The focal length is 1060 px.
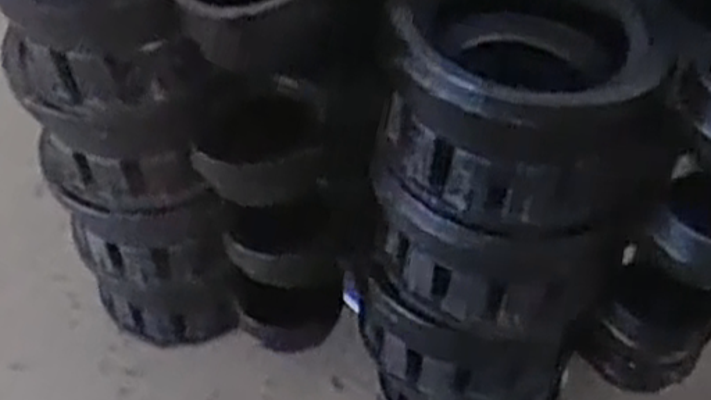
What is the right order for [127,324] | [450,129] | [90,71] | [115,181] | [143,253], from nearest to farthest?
[450,129], [90,71], [115,181], [143,253], [127,324]

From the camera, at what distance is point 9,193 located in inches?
35.00

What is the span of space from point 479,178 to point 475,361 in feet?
0.509

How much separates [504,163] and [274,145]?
0.521 feet

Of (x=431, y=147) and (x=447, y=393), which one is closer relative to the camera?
(x=431, y=147)

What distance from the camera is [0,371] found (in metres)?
0.810

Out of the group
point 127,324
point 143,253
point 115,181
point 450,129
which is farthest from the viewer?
point 127,324

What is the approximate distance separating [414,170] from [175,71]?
14.2 cm

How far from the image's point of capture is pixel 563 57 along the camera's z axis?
57.8cm

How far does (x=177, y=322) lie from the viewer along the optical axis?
2.608ft

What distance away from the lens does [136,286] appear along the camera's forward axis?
29.58 inches

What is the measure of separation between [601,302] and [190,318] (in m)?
0.321

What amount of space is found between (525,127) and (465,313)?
5.94 inches

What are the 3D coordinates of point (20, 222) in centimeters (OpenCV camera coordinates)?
(-27.0, 1.8, 88.3)

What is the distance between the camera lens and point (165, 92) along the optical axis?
577 mm

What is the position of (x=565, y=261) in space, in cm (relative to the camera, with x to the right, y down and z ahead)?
(10.8, 3.2, 54.5)

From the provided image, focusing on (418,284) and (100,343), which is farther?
(100,343)

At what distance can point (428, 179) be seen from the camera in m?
0.542

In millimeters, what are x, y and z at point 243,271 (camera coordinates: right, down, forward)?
(-70, 44, 675)

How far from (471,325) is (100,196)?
24.3cm

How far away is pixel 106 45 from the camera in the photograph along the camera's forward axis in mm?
561

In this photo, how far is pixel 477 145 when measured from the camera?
513mm
